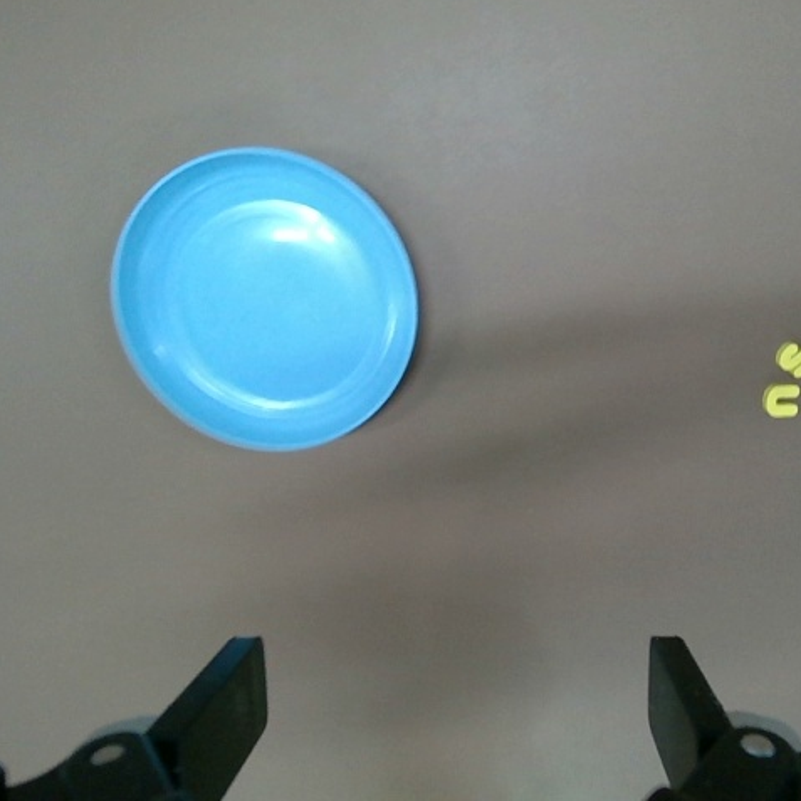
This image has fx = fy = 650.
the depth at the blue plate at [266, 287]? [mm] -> 440 mm
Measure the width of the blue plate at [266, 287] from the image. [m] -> 0.197 m
